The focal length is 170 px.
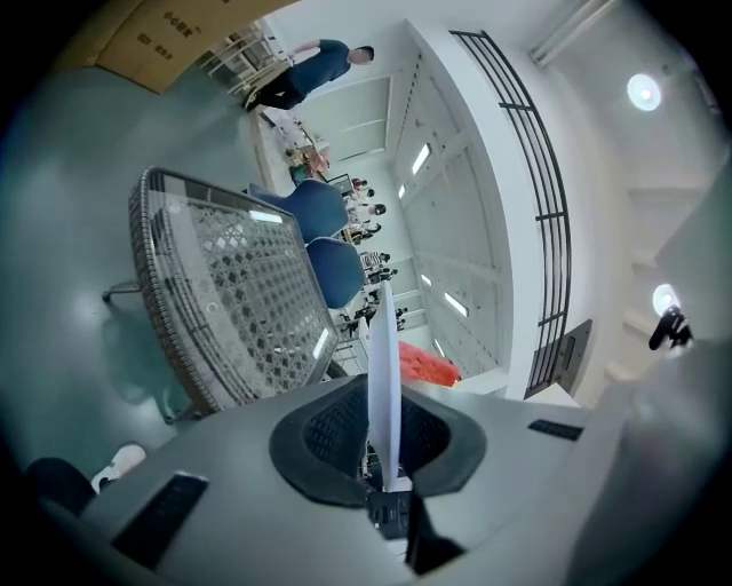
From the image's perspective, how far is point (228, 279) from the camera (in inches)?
12.69

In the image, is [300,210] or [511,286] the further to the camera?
[511,286]

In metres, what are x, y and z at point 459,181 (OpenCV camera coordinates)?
(1.582, -1.910, 2.511)

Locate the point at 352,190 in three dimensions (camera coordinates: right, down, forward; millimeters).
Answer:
(-473, -3129, 4924)

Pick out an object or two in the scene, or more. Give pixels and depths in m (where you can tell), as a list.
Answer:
- plate (383, 367)
- watermelon (429, 367)
- table (230, 299): 0.316 m

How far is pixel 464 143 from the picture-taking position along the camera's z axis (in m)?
1.857

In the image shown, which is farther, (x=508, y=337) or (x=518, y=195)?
(x=508, y=337)

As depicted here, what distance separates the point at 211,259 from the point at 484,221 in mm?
3106

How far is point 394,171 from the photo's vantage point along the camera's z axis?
572.5 cm

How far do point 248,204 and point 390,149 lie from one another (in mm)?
6880

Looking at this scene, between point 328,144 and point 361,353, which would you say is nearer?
point 361,353

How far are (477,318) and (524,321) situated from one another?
5.348 feet

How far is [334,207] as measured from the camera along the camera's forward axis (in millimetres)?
1164

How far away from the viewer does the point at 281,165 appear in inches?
106.72

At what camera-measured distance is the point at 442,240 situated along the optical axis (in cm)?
417.4

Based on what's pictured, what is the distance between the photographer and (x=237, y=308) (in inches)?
12.97

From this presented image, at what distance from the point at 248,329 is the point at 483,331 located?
13.452 ft

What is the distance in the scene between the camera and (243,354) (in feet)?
1.006
